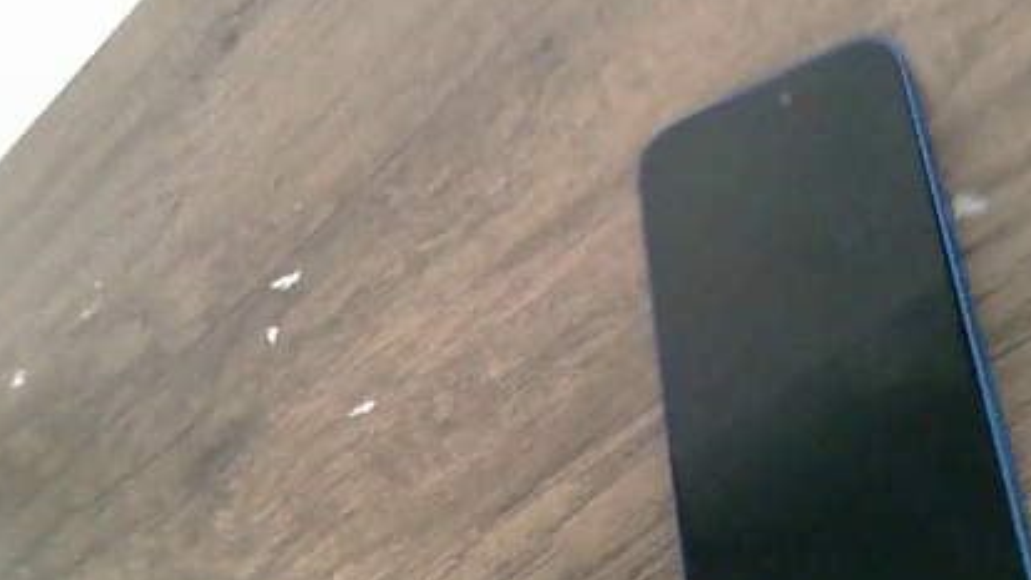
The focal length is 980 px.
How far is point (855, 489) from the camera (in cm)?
19.2
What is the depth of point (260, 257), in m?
0.353
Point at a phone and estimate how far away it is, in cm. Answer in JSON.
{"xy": [852, 526], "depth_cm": 19.1}
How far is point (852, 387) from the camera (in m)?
0.199
